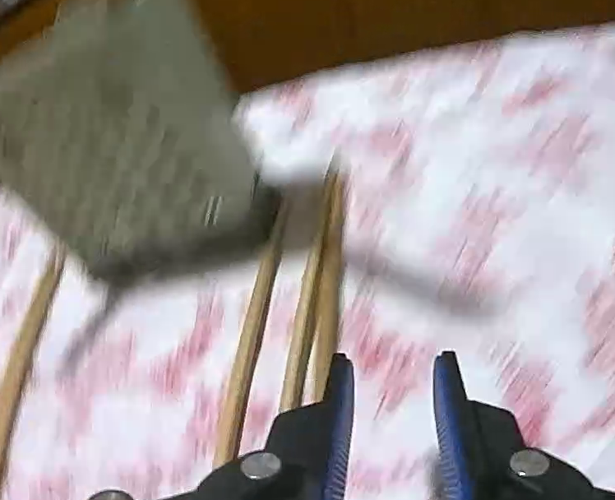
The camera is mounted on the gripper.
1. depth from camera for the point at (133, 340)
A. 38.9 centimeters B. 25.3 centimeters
B
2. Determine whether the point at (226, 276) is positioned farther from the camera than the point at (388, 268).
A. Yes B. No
A
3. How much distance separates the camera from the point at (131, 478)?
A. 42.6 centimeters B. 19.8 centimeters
B
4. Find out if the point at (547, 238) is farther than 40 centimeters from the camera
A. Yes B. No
B
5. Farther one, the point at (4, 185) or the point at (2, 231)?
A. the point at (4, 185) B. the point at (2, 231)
B
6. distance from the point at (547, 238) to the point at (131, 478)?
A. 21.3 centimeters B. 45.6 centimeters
A
